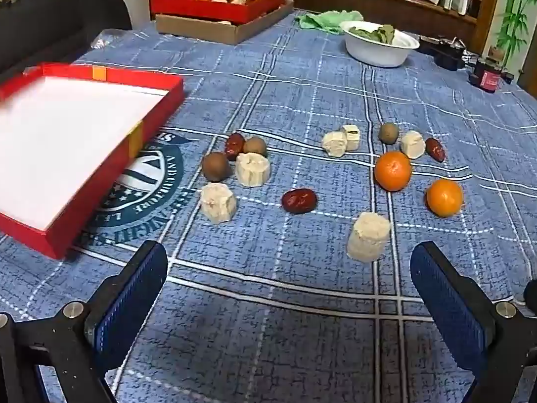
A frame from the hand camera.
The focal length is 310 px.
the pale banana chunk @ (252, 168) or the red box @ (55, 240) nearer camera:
the red box
